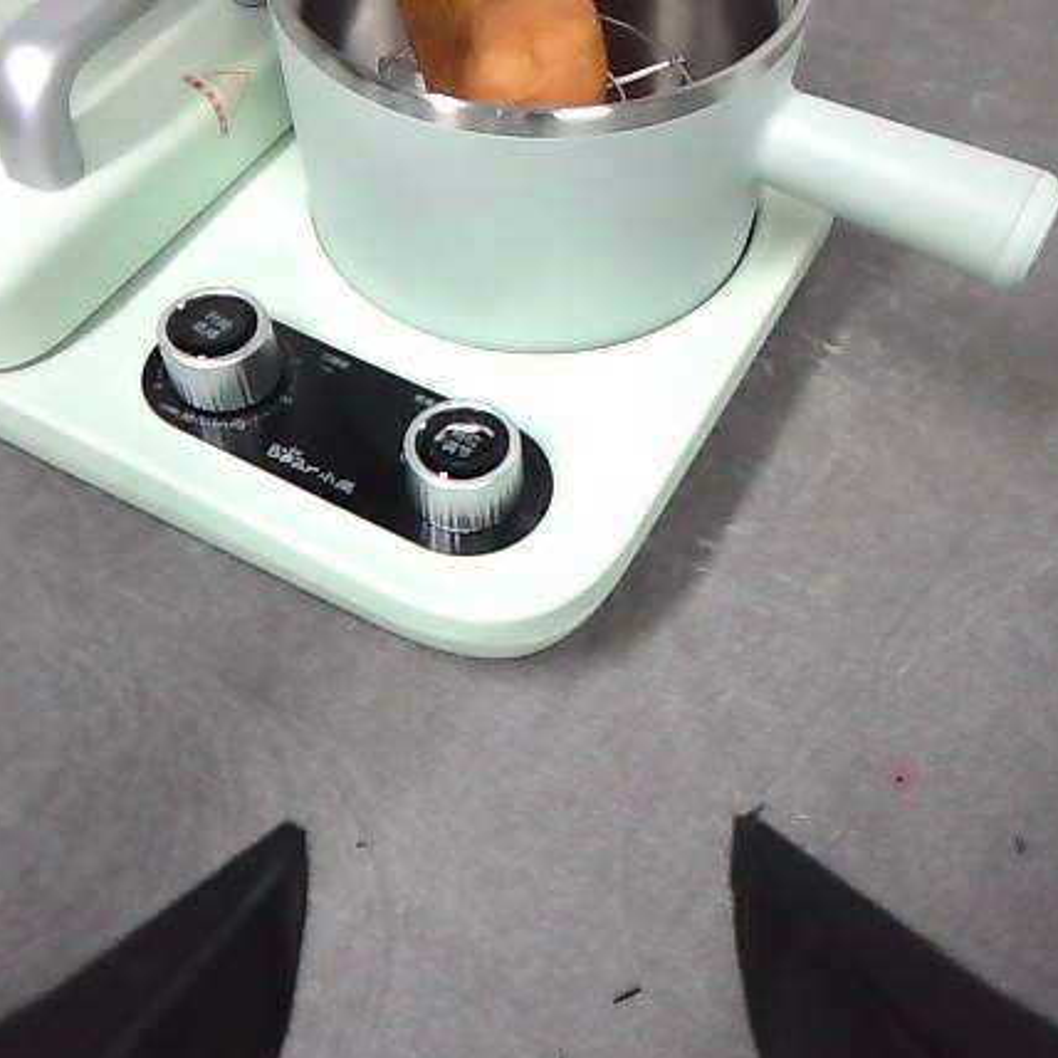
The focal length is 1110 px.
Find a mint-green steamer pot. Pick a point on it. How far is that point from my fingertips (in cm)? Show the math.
Where the fingertips would meet: at (523, 857), depth ≈ 12.3 cm
Mint-green steamer pot: at (507, 228), depth ≈ 31.0 cm
Forward = object depth − fingertip depth = 31.0 − 12.3 = 18.7 cm
Right of the fingertips ≈ -0.3 cm
Down from the fingertips ≈ -13.0 cm
Straight-line distance = √(forward² + right² + down²) = √(18.7² + (-0.3)² + (-13.0)²) = 22.8 cm
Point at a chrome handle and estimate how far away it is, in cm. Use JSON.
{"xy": [40, 55], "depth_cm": 31.9}
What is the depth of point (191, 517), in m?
0.336
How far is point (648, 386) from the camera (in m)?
0.345
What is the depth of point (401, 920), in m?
0.312
